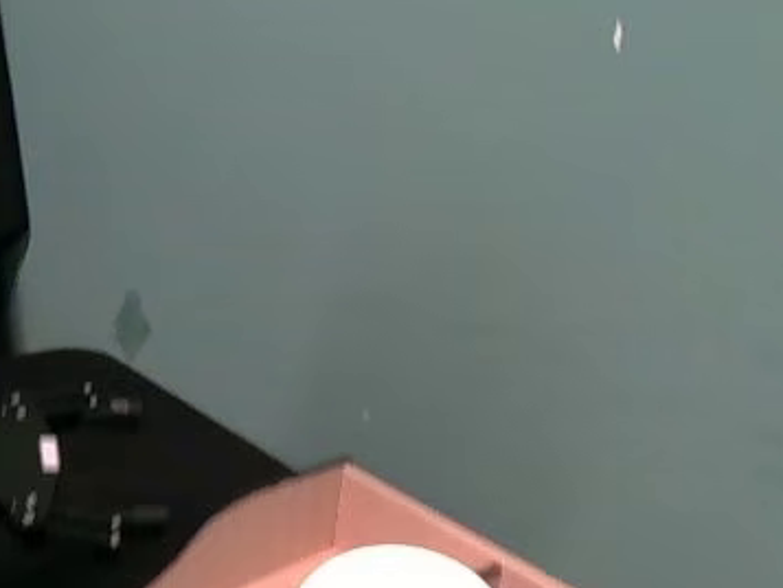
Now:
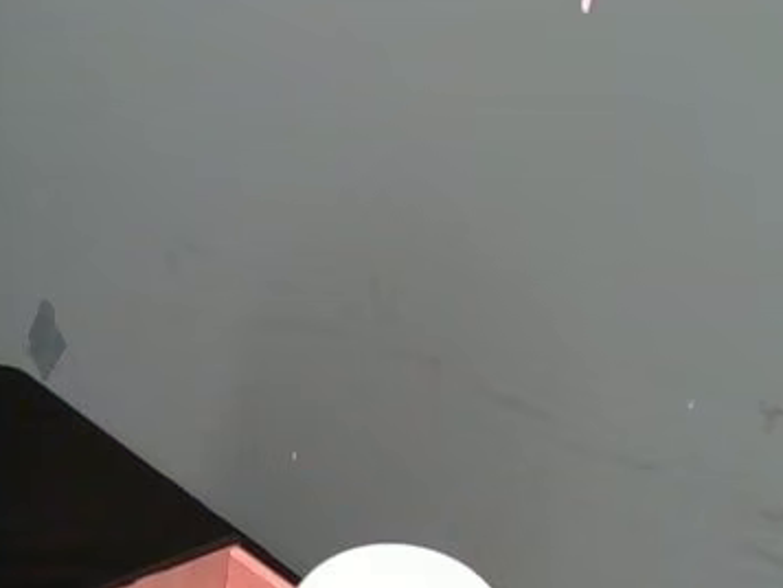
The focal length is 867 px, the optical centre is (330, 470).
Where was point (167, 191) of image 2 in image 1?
[254, 194]
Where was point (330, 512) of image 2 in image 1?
[397, 462]
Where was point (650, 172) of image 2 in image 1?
[668, 173]
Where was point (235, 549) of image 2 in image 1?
[348, 468]
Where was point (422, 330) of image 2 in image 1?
[480, 304]
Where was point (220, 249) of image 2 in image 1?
[301, 241]
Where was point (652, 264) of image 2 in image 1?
[670, 245]
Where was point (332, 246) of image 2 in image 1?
[402, 237]
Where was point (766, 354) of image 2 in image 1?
[759, 313]
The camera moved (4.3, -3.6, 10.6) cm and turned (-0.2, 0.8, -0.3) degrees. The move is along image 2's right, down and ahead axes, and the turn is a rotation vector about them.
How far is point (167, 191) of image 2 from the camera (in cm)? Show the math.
Same point in image 1: (254, 194)
Lens distortion: small
With the camera's turn undone = (254, 194) rotated by (0.2, -0.8, 0.3) degrees = (243, 190)
Disparity in x = 243 - 167 = 76 px
Pixels from centre = 243 - 330 = -87 px
Depth = (focal length × move right - pixels from centre × move ahead) / disparity = (867 × 4.3 - (-87) × 10.6) / 76 = (3728.1 - (-922.2)) / 76 = 4650.3 / 76 = 61.2 cm
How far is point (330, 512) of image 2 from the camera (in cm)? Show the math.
Same point in image 1: (397, 462)
Lens distortion: small
With the camera's turn undone = (397, 462) rotated by (0.2, -0.8, 0.3) degrees = (385, 459)
Disparity in x = 385 - 330 = 55 px
Pixels from centre = 385 - 330 = 55 px
Depth = (focal length × move right - pixels from centre × move ahead) / disparity = (867 × 4.3 - 55 × 10.6) / 55 = (3728.1 - 583) / 55 = 3145.1 / 55 = 57.2 cm
